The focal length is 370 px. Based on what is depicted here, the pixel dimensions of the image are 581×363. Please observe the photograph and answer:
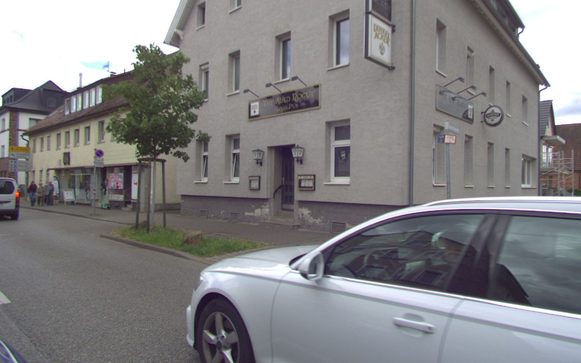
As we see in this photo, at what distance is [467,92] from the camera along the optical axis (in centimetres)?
1288

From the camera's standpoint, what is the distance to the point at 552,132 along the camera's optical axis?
123ft

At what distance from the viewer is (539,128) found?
75.0 feet

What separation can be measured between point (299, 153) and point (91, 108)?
66.9ft

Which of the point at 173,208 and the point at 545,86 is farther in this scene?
the point at 545,86

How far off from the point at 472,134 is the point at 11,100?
50563 millimetres

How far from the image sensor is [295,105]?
39.1 ft

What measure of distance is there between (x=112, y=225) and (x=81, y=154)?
14698mm

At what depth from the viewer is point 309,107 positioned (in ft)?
37.8

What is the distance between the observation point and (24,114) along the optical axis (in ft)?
136

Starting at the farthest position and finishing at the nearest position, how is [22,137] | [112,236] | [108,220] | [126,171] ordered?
[22,137], [126,171], [108,220], [112,236]

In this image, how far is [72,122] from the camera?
26.7 meters

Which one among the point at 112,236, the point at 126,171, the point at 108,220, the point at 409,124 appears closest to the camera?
the point at 409,124

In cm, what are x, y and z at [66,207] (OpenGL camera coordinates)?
(-1455, -165, -2481)

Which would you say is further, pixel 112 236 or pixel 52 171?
pixel 52 171

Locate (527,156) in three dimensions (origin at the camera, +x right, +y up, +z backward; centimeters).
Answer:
(1398, 145, -2114)

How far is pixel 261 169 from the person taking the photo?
519 inches

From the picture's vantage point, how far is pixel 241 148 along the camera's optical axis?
13.9 m

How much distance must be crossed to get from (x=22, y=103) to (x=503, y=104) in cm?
4700

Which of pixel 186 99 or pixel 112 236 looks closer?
pixel 112 236

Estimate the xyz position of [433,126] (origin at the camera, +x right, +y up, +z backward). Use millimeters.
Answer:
(4253, 1568, -10764)

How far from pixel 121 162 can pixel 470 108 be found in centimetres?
1866

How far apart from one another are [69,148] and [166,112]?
69.3 feet
